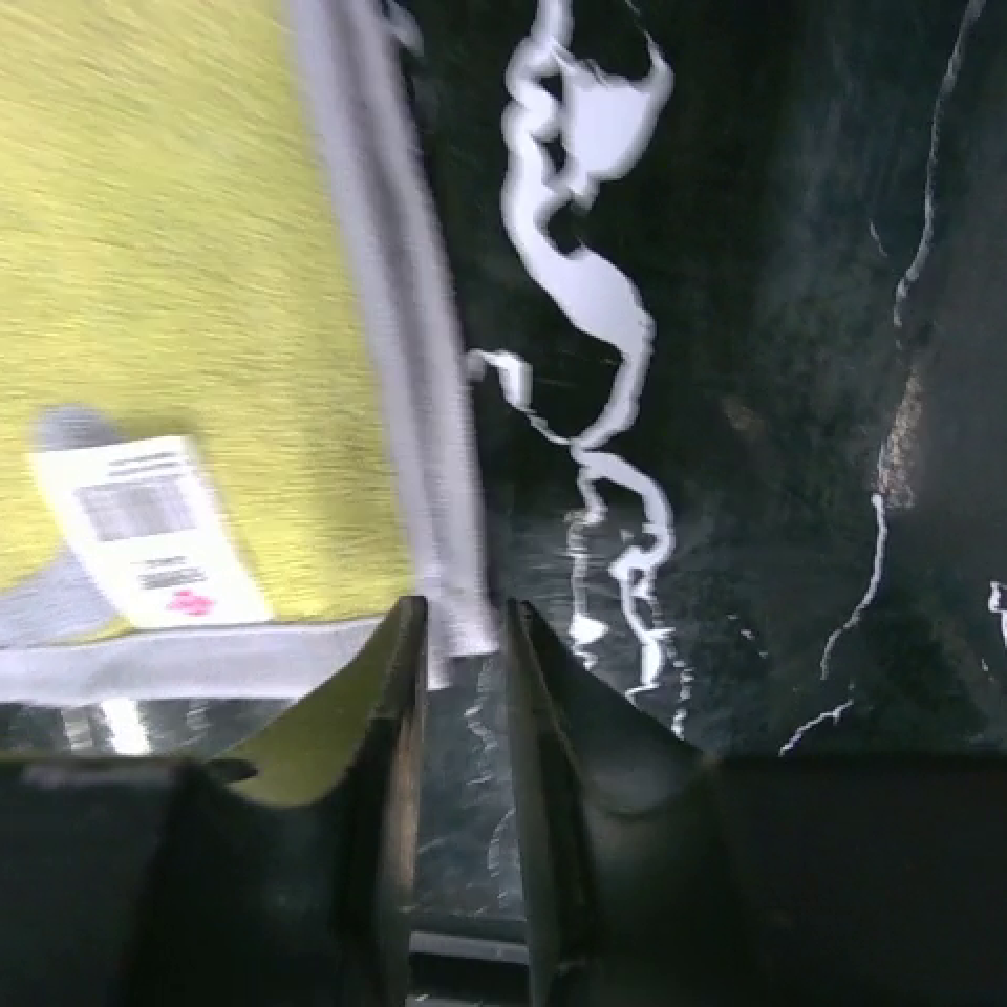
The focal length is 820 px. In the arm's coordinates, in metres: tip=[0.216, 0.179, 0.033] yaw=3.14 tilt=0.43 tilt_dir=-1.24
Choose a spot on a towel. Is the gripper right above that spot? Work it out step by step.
Towel: at (133, 229)
Where the gripper would land: (479, 566)
Offset right in the image ~ -0.060 m
Offset up in the image ~ 0.065 m
Image right, in the arm's axes = (cos(yaw), sin(yaw)) = (cos(3.14), sin(3.14)) = (-1.000, 0.002)
Image up, in the arm's axes = (-sin(yaw), cos(yaw)) = (-0.002, -1.000)
Move = offset right * image right + offset up * image up = -0.060 * (-1.000, 0.002) + 0.065 * (-0.002, -1.000) = (0.060, -0.065) m
Target = tip + move = (0.216, 0.179) + (0.060, -0.065) = (0.276, 0.114) m
Length of the move = sqrt(0.060**2 + (-0.065)**2) = 0.088 m
Lined up (within 0.02 m)? 0.088 >= 0.02, so no
